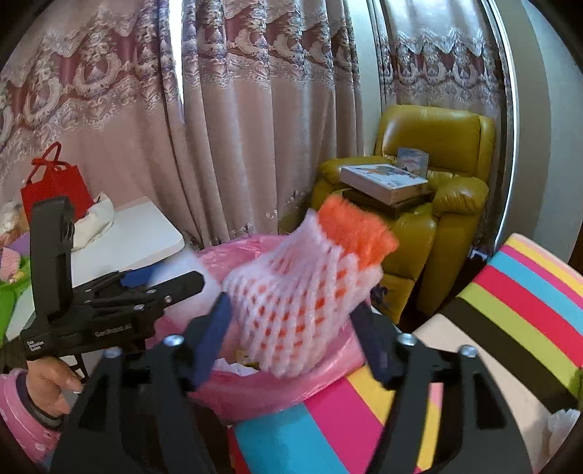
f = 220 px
Input: How far does the camera sit from the white table seen at (139, 233)? In metres, please. No need to be exact. Return JSON.
Output: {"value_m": 0.46}
Input: Is pixel (297, 342) at less than 0.3 m from the camera? Return JSON.
Output: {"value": true}
Input: Is it pixel (304, 105) or pixel (110, 303) that's farther from the camera? Return JSON.
Output: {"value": "pixel (304, 105)"}
Input: nearer the camera? pixel (281, 156) or pixel (205, 329)
Return JSON.
Output: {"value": "pixel (205, 329)"}
Input: Say which is nearer to the lens: pixel (390, 132) or pixel (178, 300). Return JSON.
Output: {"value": "pixel (178, 300)"}
Input: Find the distance between the white table seen at (139, 233) and pixel (304, 105). In metres, please. No need to be exact. Return JSON.
Output: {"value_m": 1.06}
